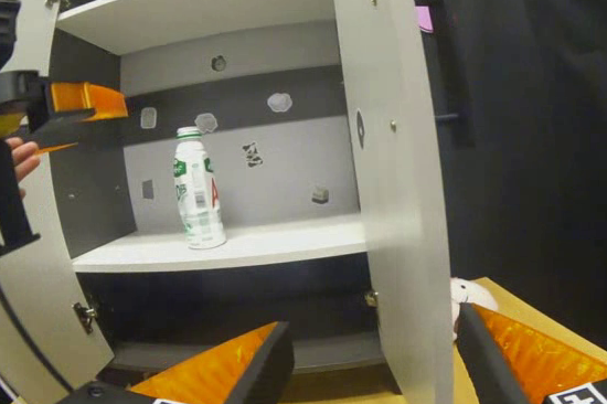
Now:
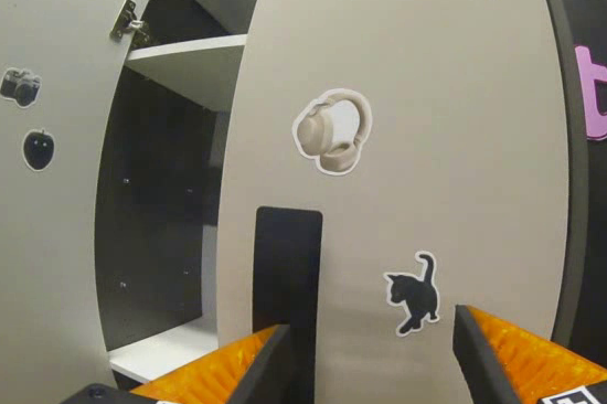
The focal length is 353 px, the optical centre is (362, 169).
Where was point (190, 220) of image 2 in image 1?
[114, 144]
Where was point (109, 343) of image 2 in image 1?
[72, 254]
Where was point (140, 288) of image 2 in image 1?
[86, 201]
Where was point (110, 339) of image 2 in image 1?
[72, 250]
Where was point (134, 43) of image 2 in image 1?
[60, 8]
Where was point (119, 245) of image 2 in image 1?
[67, 165]
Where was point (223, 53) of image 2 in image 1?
[129, 2]
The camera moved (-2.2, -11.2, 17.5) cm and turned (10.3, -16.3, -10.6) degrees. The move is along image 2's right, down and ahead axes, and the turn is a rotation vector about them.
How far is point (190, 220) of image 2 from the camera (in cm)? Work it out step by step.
Match in image 1: (114, 144)
Lens distortion: too large to triangulate
Depth by eye ≈ 56.8 cm
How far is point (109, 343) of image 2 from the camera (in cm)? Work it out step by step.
Match in image 1: (72, 254)
Lens distortion: too large to triangulate
Depth by eye ≈ 33.4 cm
